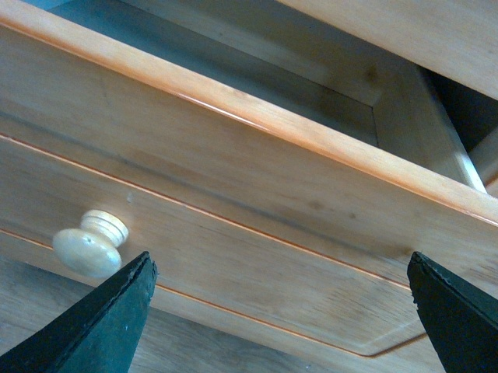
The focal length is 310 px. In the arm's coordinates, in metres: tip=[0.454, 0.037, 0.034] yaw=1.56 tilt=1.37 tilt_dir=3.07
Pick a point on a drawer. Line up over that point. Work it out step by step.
Drawer: at (272, 218)
Spot straight below the gripper: (273, 259)
Gap right in the picture ≈ -0.003 m
Gap up in the picture ≈ 0.008 m
Picture right, in the arm's axes = (cos(yaw), sin(yaw)) = (cos(1.56), sin(1.56)) = (0.011, 1.000)
Picture up, in the arm's axes = (-sin(yaw), cos(yaw)) = (-1.000, 0.011)
Move = gap right · picture right + gap up · picture up = -0.003 · (0.011, 1.000) + 0.008 · (-1.000, 0.011) = (-0.008, -0.003) m
Goal = tip + move = (0.454, 0.037) + (-0.008, -0.003) = (0.446, 0.034) m
Length of the move = √((-0.008)² + (-0.003)²) = 0.009 m
Lined up to begin with (within 0.02 m)? 0.009 < 0.02, so yes
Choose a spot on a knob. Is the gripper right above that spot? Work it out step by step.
Knob: at (90, 243)
Spot straight below the gripper: (273, 259)
Gap right in the picture ≈ -0.060 m
Gap up in the picture ≈ 0.009 m
Picture right, in the arm's axes = (cos(yaw), sin(yaw)) = (cos(1.56), sin(1.56)) = (0.011, 1.000)
Picture up, in the arm's axes = (-sin(yaw), cos(yaw)) = (-1.000, 0.011)
Move = gap right · picture right + gap up · picture up = -0.060 · (0.011, 1.000) + 0.009 · (-1.000, 0.011) = (-0.010, -0.060) m
Goal = tip + move = (0.454, 0.037) + (-0.010, -0.060) = (0.444, -0.023) m
Length of the move = √((-0.010)² + (-0.060)²) = 0.061 m
Lined up (within 0.02 m)? 0.061 ≥ 0.02, so no
